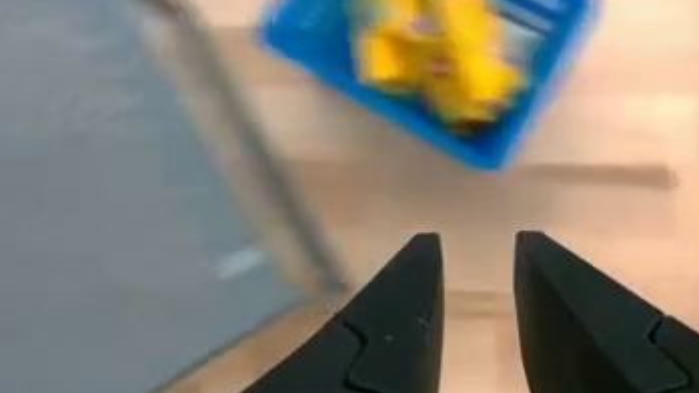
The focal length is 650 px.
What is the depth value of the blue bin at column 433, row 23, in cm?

Close to 36.9 cm.

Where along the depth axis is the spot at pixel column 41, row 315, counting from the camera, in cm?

Approximately 28.2 cm.

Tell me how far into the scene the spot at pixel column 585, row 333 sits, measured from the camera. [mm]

Roughly 72 mm from the viewpoint.

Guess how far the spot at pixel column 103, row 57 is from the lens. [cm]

It's about 29.7 cm away.

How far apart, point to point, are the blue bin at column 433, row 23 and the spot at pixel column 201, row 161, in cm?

Looks like 16.4 cm.

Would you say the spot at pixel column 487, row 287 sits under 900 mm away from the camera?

Yes

